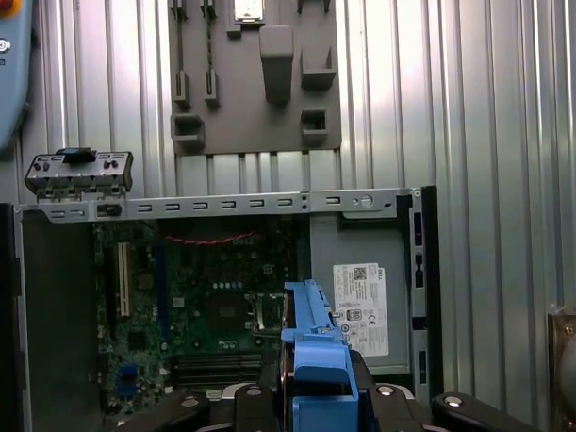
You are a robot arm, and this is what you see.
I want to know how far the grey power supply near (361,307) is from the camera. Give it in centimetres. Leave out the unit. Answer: 31
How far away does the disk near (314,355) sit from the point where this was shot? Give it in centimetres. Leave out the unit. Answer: 12
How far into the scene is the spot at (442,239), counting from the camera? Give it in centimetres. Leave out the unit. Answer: 47
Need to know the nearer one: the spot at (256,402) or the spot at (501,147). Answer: spot at (256,402)
